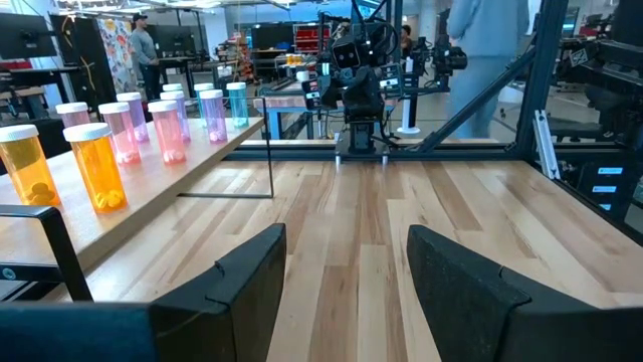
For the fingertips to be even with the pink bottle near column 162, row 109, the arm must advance 233 mm.
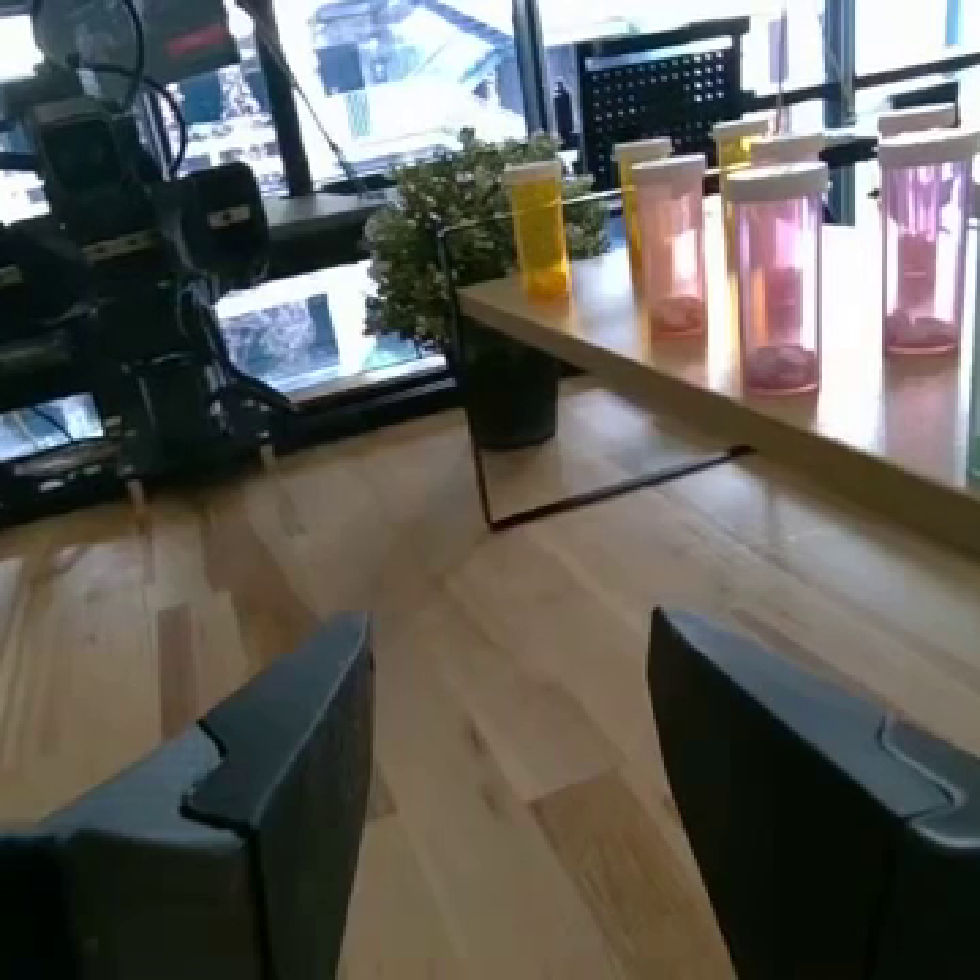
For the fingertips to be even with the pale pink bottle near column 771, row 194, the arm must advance 154 mm.
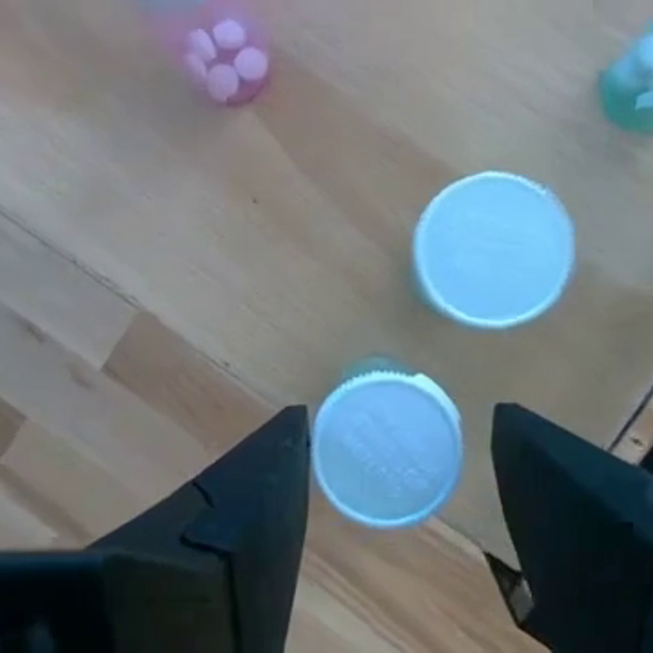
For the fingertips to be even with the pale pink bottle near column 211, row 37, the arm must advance 82 mm.
